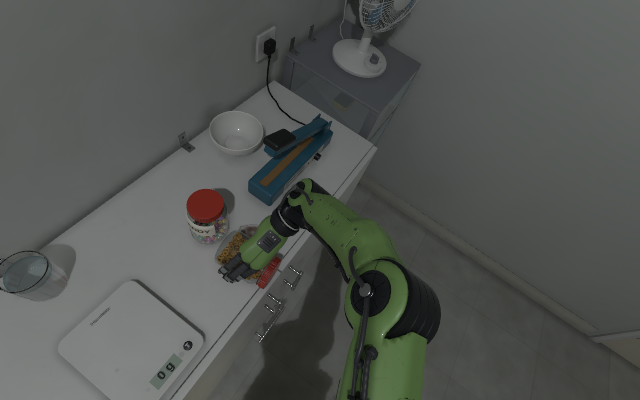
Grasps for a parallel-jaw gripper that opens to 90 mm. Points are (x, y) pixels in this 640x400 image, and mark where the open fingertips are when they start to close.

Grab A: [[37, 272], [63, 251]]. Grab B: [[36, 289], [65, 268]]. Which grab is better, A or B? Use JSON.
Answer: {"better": "A", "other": "finger_hits_object"}

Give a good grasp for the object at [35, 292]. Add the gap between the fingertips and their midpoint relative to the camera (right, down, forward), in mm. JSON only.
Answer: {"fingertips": [[21, 302], [60, 260]], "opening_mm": 88, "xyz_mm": [-535, 156, 597]}

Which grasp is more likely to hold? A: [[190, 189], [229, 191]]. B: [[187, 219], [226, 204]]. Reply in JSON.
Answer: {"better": "B", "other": "slips"}

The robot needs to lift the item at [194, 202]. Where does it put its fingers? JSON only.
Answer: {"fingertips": [[185, 214], [227, 207]]}

